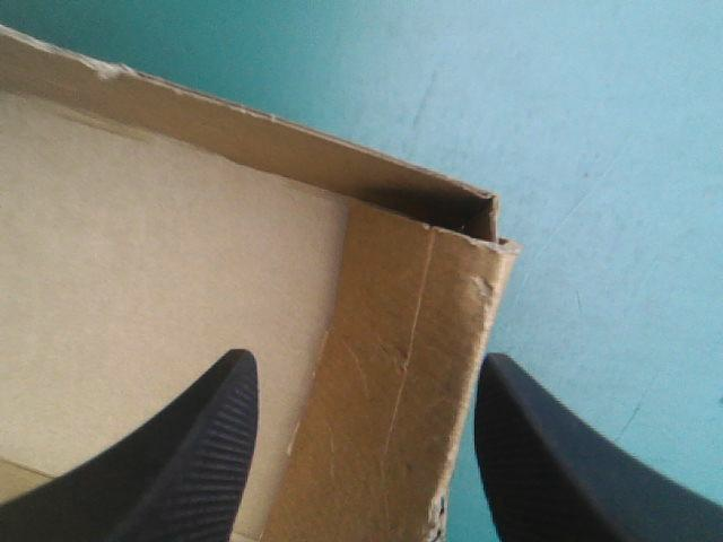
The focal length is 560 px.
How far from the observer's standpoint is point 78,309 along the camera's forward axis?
0.269 meters

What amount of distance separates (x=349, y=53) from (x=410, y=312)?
13.3cm

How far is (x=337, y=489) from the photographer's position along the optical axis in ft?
0.691

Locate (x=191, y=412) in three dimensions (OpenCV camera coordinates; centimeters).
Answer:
(-2.7, 2.7, 9.0)

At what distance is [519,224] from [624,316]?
0.207 feet

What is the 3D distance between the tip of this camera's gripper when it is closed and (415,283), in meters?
0.064

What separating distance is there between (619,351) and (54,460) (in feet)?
0.896

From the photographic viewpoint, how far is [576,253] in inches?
10.01

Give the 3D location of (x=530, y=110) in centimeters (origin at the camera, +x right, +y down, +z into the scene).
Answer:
(7.6, -6.0, 25.0)

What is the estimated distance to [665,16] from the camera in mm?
242

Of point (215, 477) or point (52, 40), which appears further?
point (52, 40)

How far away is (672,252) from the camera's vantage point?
0.251m

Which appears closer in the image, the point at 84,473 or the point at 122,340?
the point at 84,473

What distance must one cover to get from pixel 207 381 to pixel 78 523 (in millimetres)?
41

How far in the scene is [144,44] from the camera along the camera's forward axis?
261mm

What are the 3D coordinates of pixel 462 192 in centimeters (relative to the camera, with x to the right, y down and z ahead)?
(3.0, -1.5, 16.3)

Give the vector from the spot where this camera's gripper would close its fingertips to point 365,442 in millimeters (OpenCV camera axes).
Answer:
(0, 38, 76)

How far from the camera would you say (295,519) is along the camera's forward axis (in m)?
0.239

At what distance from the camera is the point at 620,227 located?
252mm

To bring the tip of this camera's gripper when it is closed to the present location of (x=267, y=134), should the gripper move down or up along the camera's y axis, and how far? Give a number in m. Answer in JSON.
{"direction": "up", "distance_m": 0.068}

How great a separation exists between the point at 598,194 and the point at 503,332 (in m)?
0.075

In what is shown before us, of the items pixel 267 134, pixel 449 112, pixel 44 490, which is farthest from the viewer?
pixel 449 112

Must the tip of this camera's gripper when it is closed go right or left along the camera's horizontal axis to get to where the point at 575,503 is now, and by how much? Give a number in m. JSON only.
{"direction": "right", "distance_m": 0.026}

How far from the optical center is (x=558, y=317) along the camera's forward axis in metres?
0.257

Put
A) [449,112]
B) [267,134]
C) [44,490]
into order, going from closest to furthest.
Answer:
[44,490], [267,134], [449,112]

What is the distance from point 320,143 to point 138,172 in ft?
0.433
